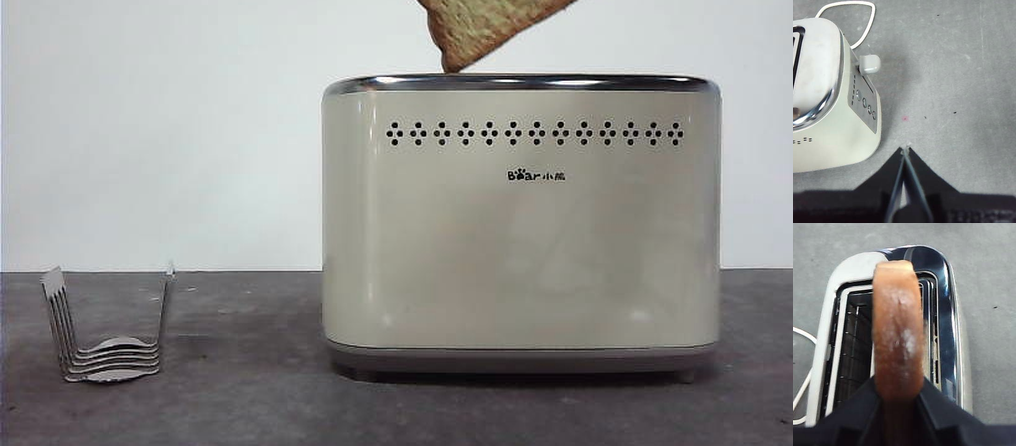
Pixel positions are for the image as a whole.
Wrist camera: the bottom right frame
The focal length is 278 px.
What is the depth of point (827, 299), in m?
0.330
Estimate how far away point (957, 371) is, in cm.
25.3
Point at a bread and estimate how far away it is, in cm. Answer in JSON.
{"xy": [897, 334], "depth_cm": 9.1}
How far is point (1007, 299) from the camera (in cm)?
44.9
